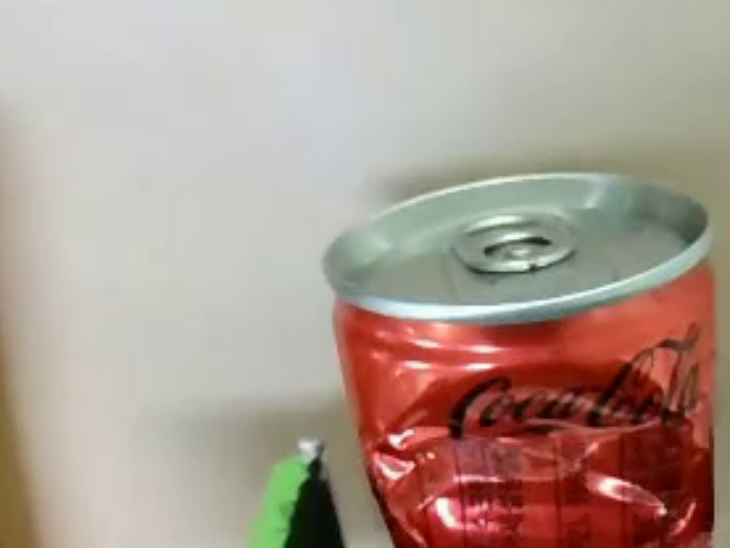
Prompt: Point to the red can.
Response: (531, 472)

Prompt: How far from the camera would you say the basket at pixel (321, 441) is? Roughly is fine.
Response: I don't see any basket in this image.

